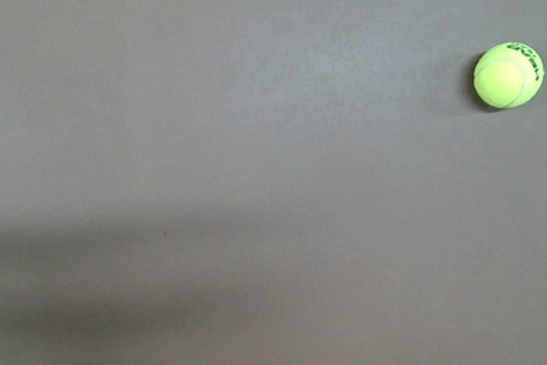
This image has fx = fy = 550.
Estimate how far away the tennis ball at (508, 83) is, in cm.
55.8
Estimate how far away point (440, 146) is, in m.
0.624
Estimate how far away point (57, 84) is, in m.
0.626
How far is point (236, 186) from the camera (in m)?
0.641
